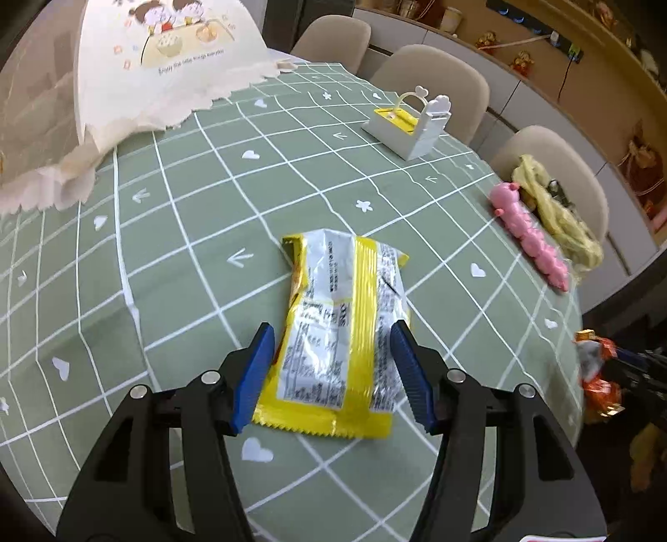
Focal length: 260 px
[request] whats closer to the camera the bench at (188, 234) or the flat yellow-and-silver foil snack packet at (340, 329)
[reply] The flat yellow-and-silver foil snack packet.
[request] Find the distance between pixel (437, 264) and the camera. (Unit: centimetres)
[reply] 18.2 centimetres.
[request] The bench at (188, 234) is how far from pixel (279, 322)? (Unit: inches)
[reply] 3.3 inches.
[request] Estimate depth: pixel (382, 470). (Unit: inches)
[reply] 4.0 inches.
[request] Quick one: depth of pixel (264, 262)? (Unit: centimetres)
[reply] 15.1 centimetres.
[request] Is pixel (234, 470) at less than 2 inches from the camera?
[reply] No.
